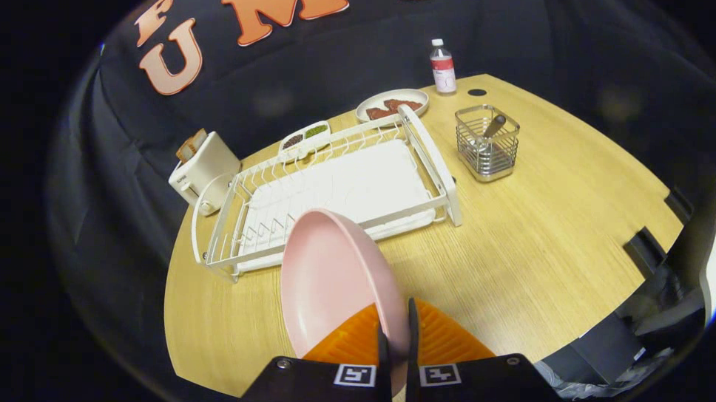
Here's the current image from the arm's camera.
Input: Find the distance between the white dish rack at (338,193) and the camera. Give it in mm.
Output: Looks like 419 mm.
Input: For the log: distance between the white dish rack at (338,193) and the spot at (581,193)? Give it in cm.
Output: ~40.3 cm
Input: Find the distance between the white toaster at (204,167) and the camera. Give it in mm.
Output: 475 mm.
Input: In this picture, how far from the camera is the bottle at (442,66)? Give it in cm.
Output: The bottle at (442,66) sits about 49.2 cm away.
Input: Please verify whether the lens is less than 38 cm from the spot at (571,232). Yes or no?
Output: Yes.
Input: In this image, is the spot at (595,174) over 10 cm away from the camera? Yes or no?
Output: Yes.
